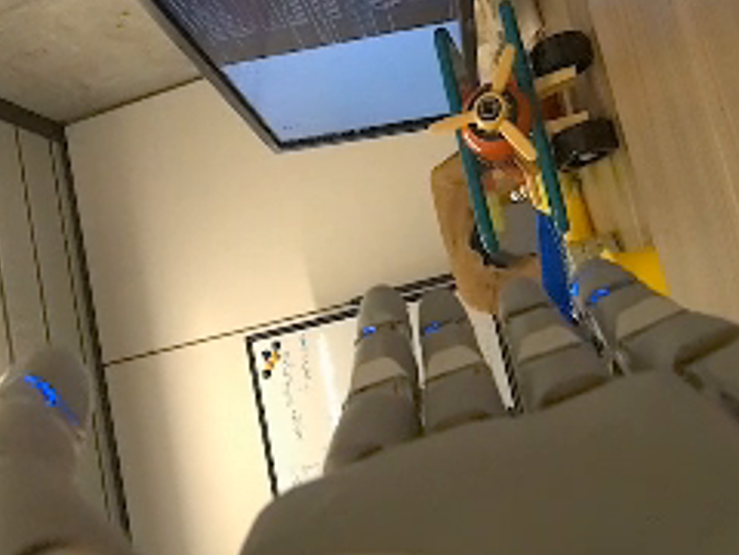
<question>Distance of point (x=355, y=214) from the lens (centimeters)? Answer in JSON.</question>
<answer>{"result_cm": 231.2}</answer>
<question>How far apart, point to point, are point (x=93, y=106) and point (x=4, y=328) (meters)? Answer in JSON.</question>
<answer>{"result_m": 0.860}</answer>
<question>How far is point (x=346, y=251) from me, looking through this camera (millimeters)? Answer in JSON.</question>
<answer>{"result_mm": 2306}</answer>
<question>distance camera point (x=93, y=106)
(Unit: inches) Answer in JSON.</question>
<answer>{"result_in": 95.7}</answer>
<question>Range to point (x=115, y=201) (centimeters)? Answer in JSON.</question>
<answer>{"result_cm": 244.8}</answer>
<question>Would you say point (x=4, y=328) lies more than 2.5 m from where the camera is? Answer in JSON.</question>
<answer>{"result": false}</answer>
